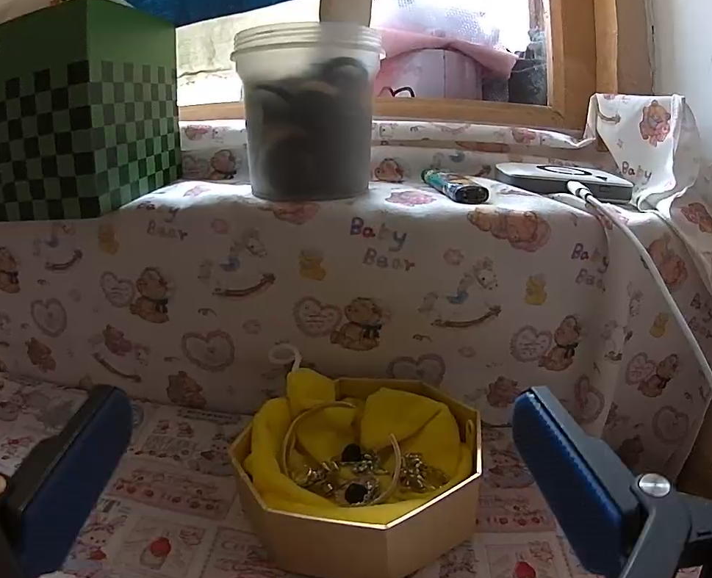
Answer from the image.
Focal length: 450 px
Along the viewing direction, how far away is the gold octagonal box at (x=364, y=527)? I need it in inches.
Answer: 6.0 inches, roughly.
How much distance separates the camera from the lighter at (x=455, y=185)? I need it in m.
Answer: That's 0.260 metres.
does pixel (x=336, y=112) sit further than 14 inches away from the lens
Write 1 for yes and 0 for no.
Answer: 0
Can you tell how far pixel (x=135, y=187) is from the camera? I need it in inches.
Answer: I'd estimate 10.5 inches.
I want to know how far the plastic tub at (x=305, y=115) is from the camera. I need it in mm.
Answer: It's 241 millimetres away.
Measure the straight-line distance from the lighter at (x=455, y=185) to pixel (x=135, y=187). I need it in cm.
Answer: Estimated: 20.5 centimetres.
